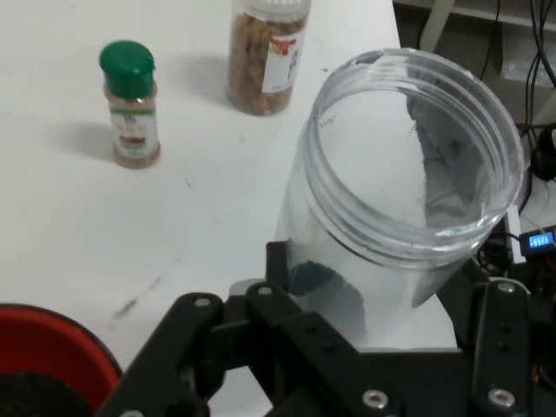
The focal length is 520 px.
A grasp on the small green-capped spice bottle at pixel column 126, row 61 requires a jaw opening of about 3.2 cm.
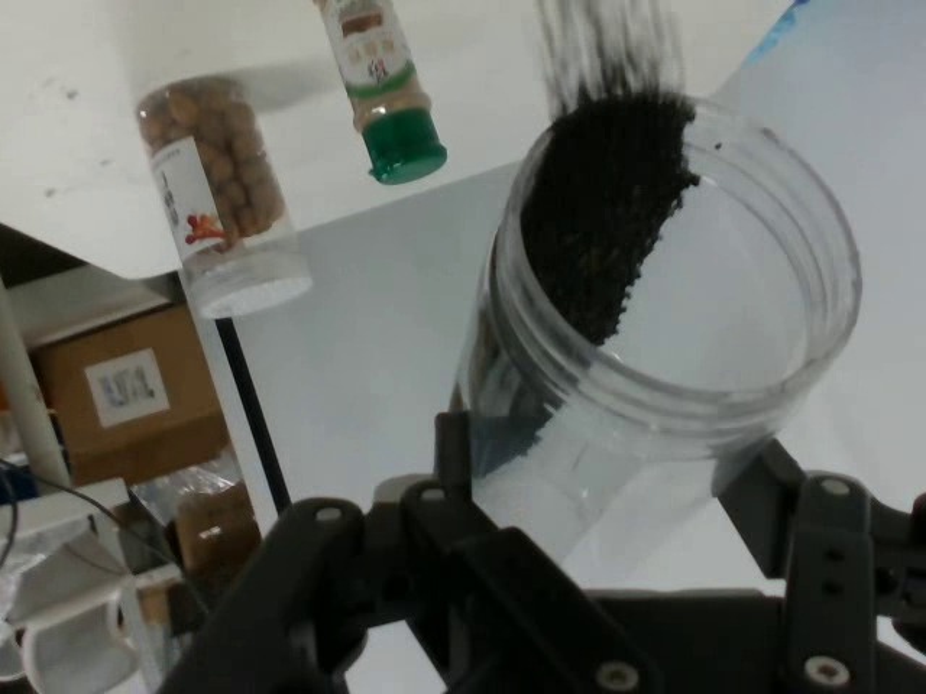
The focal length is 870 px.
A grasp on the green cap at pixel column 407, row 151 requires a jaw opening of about 3.2 cm.
